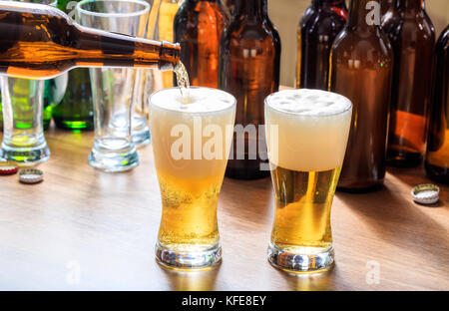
Input: Distance of the bottle cap at <426, 193> relative to the bottle neck at <124, 51>? Round it.
Output: 14 inches
Input: Tell me the width of the white foam head at <307, 129> in the real world. Round it.
Output: 3 inches
Input: Width of the bottle neck at <124, 51> greater than 2 inches? Yes or no?
Output: No
